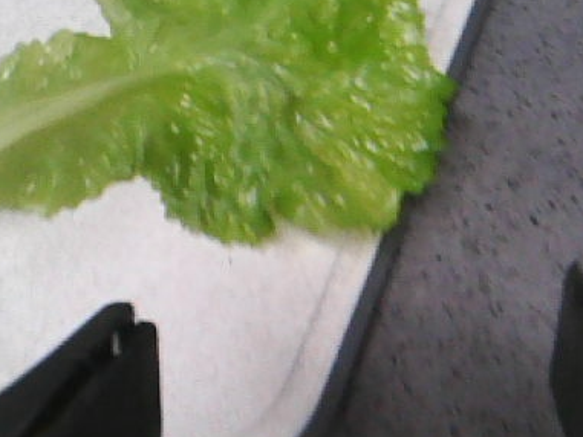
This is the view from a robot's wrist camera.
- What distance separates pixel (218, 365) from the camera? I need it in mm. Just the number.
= 219
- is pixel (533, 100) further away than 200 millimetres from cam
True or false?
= True.
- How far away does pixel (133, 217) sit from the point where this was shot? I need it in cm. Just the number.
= 23.4
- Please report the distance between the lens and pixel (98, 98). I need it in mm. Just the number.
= 229
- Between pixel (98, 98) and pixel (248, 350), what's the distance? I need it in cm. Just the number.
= 8.7
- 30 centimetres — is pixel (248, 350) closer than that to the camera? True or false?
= True.
